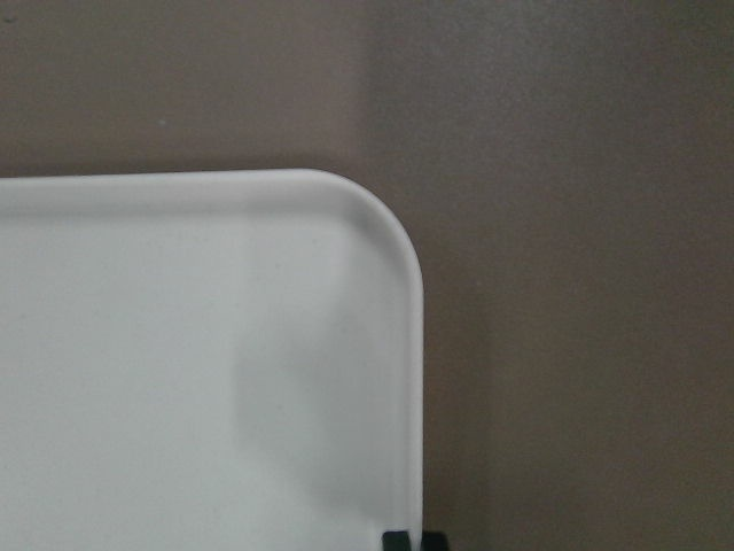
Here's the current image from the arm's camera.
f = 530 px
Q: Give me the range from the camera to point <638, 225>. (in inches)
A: about 5.6 in
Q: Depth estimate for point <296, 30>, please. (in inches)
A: about 6.2 in
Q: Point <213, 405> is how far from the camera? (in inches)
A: about 6.3 in
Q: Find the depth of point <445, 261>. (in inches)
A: about 6.0 in
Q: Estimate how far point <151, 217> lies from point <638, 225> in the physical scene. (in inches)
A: about 5.5 in
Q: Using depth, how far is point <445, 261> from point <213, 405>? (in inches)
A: about 3.2 in
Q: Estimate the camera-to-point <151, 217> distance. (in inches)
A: about 6.4 in
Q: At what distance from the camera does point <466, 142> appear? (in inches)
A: about 5.9 in
